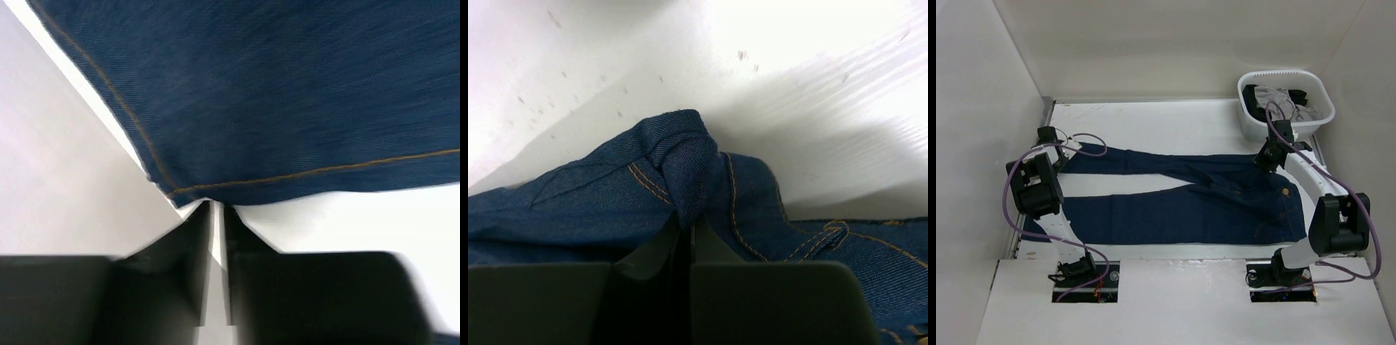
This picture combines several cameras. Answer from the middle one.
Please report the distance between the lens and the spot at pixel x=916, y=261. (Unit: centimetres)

17.3 centimetres

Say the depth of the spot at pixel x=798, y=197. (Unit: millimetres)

214 millimetres

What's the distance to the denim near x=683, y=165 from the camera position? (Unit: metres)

0.131 metres

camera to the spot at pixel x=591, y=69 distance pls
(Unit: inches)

8.5 inches

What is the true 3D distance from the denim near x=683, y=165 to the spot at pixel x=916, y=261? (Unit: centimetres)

15.8 centimetres

